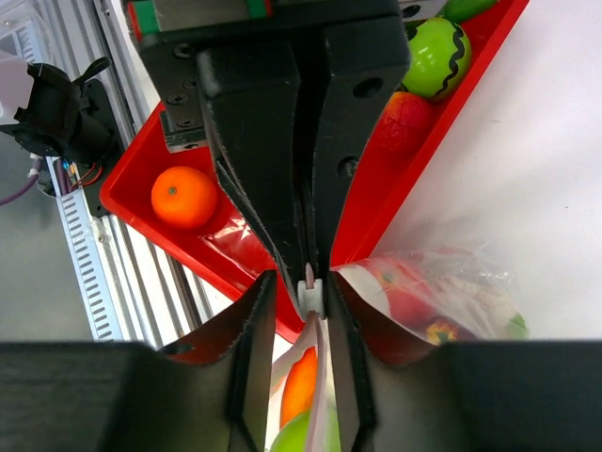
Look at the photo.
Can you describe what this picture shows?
Black robot gripper fingers are at a small white piece on the pinkish strip of a clear plastic bag of colourful items, with a red tray of fruit-like objects behind on a white surface.

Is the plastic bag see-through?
Yes, the bag is clear and colourful items can be seen inside it.

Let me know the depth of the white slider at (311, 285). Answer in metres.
roughly 0.147 meters

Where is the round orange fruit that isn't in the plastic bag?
It is in the red tray.

